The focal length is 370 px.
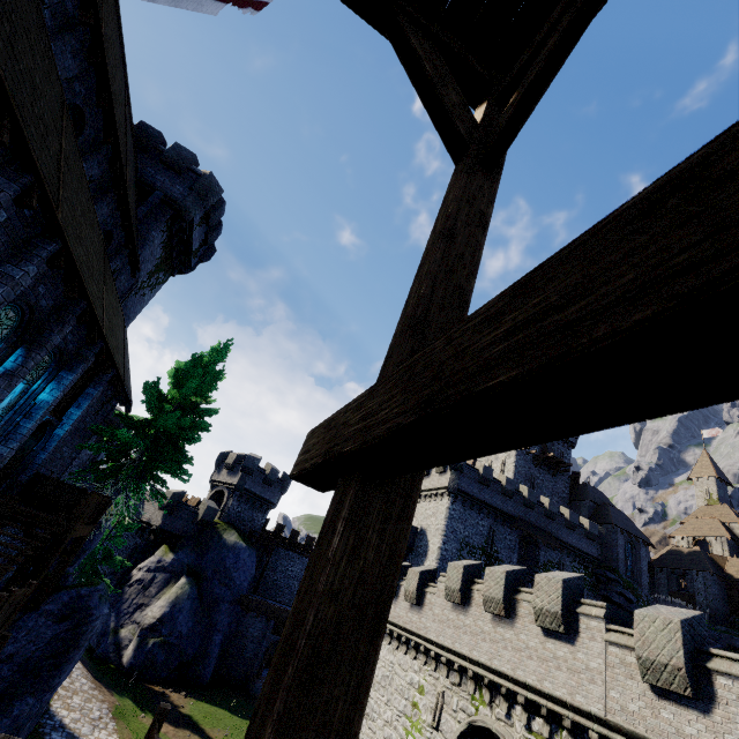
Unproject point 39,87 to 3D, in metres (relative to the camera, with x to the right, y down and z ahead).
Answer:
(-6.78, -5.81, 7.60)

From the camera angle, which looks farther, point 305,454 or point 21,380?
point 21,380

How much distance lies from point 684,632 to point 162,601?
32035mm

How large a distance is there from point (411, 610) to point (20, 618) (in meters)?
18.3

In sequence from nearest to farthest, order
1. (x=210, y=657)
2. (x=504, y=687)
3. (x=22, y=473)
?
1. (x=22, y=473)
2. (x=504, y=687)
3. (x=210, y=657)

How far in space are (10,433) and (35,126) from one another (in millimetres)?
9677

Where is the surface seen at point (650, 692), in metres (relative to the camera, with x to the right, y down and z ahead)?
(8.33, 9.56, 10.95)

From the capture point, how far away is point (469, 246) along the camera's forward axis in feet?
8.75

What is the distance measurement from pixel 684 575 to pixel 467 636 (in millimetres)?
44984

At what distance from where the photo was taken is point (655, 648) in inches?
430

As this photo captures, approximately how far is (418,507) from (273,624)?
17.2 meters

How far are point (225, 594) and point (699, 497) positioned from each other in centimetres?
6914

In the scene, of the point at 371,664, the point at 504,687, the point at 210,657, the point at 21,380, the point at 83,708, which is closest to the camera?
the point at 371,664

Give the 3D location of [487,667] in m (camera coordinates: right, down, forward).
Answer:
(5.09, 12.85, 15.91)

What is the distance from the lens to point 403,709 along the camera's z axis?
1958 centimetres

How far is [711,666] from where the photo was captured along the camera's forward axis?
1004 centimetres

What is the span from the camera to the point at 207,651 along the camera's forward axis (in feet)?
92.7

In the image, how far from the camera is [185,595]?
94.2 feet

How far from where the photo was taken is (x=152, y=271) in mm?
23750

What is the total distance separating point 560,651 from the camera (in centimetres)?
1365

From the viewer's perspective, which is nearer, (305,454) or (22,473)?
(305,454)

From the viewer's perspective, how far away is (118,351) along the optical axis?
16.9 m

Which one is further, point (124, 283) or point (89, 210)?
point (124, 283)
